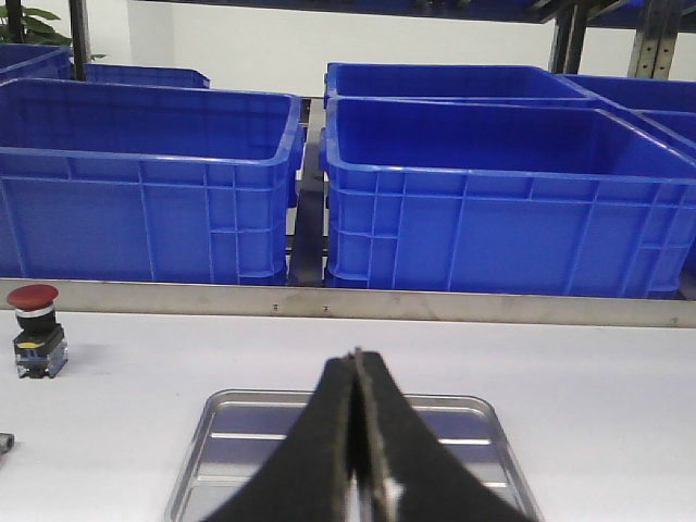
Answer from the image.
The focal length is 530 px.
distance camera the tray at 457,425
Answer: 43.9 centimetres
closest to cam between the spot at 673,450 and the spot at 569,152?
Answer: The spot at 673,450
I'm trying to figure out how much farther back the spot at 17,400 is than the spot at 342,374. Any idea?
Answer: 34.2 centimetres
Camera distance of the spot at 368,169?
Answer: 54.5 centimetres
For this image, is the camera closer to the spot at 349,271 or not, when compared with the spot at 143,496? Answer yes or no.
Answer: No
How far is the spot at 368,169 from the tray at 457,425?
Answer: 25.8 centimetres
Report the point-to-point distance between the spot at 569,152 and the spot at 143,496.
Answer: 76.3 centimetres
